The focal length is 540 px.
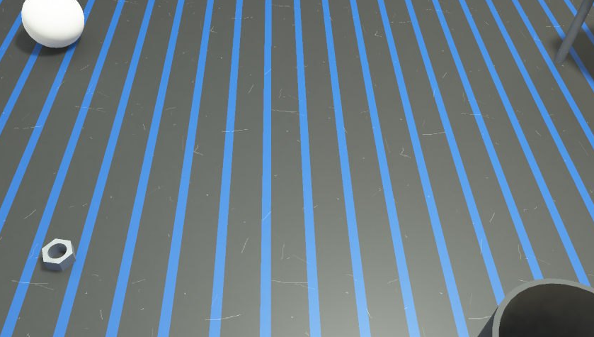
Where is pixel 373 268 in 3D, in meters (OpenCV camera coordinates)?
(0.056, 0.073, 0.394)

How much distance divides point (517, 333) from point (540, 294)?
1.80 inches

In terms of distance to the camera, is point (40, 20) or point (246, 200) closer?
point (246, 200)

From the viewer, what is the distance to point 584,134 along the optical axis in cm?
50.2

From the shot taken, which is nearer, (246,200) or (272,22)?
(246,200)

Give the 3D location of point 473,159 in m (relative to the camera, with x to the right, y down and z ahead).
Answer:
(0.154, -0.008, 0.474)

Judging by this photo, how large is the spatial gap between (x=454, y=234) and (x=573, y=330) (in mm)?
128

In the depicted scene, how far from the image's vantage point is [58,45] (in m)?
0.530

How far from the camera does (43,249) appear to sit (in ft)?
1.244

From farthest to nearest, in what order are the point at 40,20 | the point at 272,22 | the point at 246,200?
the point at 272,22 > the point at 40,20 > the point at 246,200

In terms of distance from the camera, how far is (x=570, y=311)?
29.2cm

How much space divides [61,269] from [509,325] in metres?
0.295

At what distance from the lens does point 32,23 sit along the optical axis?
0.510 m

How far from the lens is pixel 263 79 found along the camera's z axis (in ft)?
1.745

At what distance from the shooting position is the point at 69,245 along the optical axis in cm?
38.2

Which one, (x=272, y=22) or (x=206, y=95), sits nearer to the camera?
(x=206, y=95)

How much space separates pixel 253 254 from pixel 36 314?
150 millimetres

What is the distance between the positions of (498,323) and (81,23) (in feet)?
1.532

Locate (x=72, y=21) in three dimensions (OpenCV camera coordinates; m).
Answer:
(-0.216, -0.141, 0.521)

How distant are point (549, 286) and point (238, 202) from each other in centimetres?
23.4

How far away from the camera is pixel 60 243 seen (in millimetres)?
383

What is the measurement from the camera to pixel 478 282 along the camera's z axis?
39.1 cm

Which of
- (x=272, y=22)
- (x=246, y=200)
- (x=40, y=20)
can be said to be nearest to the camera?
(x=246, y=200)
